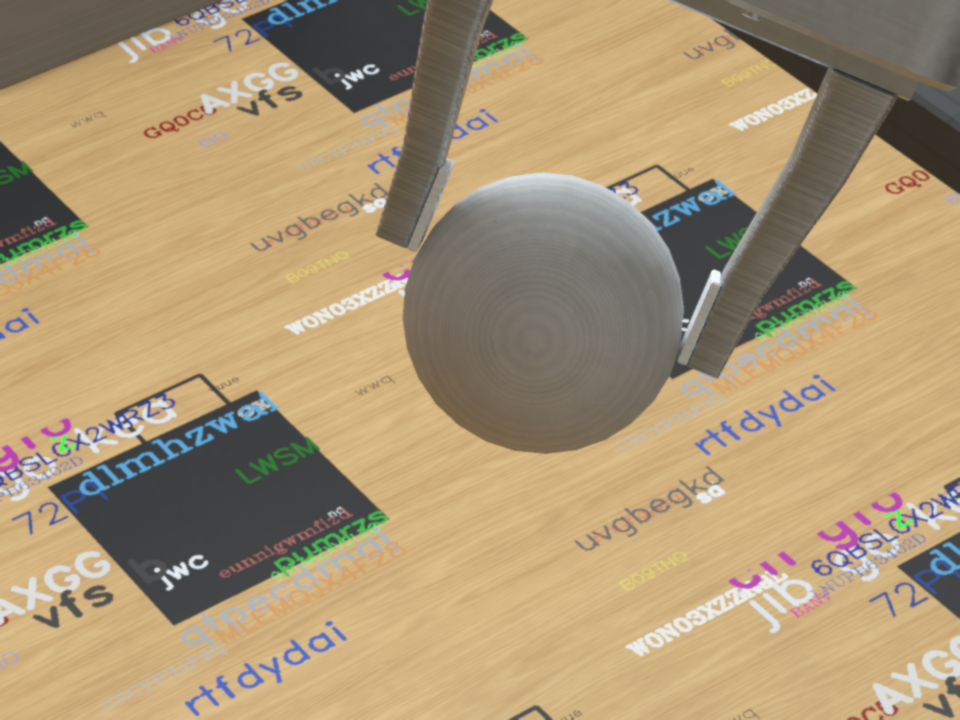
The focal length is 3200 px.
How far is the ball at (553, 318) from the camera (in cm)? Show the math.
Physical size ≈ 6.5 cm
Endpoints: (424, 241), (663, 385)
Size in pixels = sqrt((663 - 424)^2 + (385 - 241)^2) = 279 px
Depth = focal length * physical size / size in pixels = 3200 * 6.5 / 279 = 74.6 cm
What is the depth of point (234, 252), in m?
2.29
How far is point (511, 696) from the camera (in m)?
1.94
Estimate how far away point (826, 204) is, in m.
0.74
